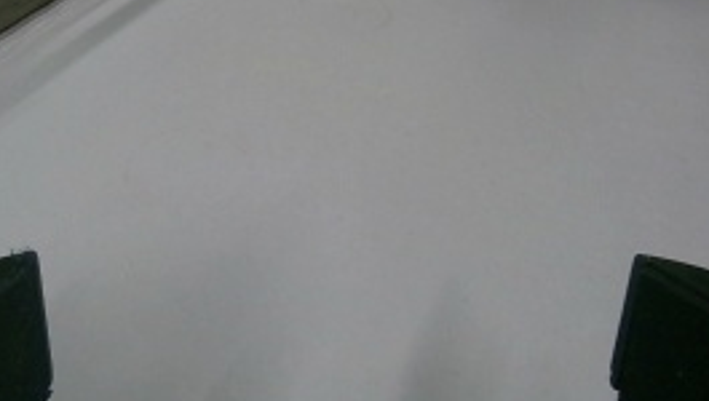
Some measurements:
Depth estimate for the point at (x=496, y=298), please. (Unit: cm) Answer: about 17.0 centimeters
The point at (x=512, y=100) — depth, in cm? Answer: about 23.6 centimeters
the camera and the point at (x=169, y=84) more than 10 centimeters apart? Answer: yes
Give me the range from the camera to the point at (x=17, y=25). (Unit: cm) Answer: about 21.1 centimeters
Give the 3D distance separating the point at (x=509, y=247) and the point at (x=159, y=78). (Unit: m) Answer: about 0.134 meters
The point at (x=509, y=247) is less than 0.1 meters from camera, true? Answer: no
